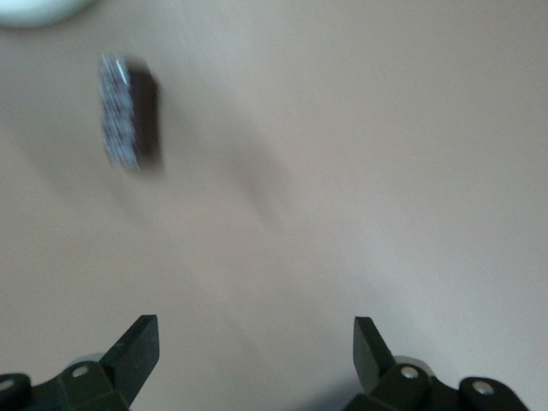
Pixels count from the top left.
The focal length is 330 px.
Q: Does the gap between the lens and the spot at (106, 273) exceed 0.17m? Answer yes or no.
A: Yes
Q: Find the depth of the spot at (178, 187). [m]
A: 0.239m
Q: The spot at (406, 204) is how far from the camera, in m?
A: 0.246m
Q: More than 0.5m between the camera and the spot at (342, 299)? Answer yes or no.
A: No
Q: Distance of the spot at (523, 67) from the lens, in m?
A: 0.230m
